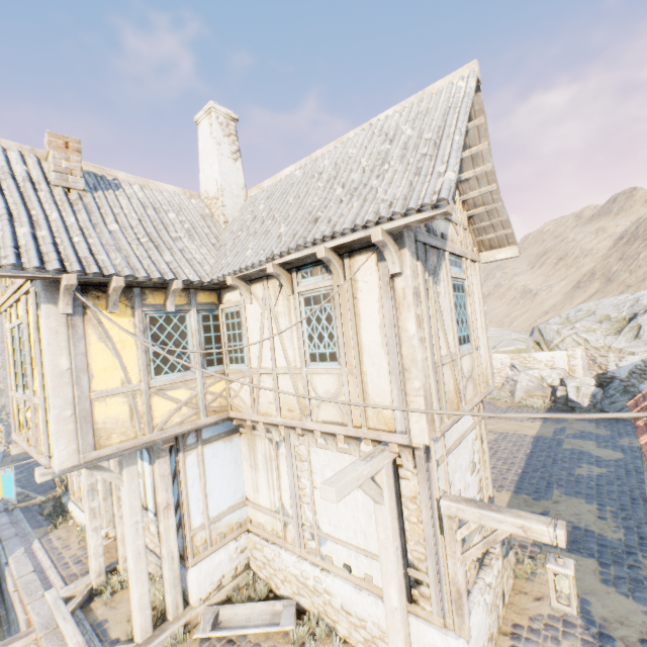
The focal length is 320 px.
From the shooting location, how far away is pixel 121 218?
6699mm

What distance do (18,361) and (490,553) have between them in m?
10.0

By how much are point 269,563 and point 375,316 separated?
637cm

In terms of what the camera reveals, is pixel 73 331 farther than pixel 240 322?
No

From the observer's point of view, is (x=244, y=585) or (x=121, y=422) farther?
(x=244, y=585)

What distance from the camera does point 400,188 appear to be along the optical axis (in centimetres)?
449

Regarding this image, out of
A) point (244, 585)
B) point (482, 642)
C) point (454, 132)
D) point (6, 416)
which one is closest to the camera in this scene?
point (454, 132)

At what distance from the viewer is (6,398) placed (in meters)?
35.4

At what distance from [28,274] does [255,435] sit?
5217mm

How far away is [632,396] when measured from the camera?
51.3ft

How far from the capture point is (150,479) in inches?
313

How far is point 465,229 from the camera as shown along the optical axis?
722 cm

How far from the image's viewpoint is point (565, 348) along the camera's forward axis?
19.9 m

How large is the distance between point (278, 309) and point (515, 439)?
13655 millimetres

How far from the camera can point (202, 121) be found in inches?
370

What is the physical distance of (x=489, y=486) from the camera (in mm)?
7105

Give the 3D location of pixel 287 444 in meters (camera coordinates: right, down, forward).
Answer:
(-0.77, 2.60, 6.96)

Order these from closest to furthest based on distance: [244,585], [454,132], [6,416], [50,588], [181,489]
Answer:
[454,132]
[181,489]
[244,585]
[50,588]
[6,416]

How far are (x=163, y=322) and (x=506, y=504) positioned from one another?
419 inches

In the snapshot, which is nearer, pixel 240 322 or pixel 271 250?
pixel 271 250

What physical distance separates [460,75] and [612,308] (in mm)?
23214

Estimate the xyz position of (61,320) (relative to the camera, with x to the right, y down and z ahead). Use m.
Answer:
(-4.19, -0.04, 5.17)

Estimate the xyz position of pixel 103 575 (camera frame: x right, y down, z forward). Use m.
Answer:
(-5.38, 6.17, 7.91)
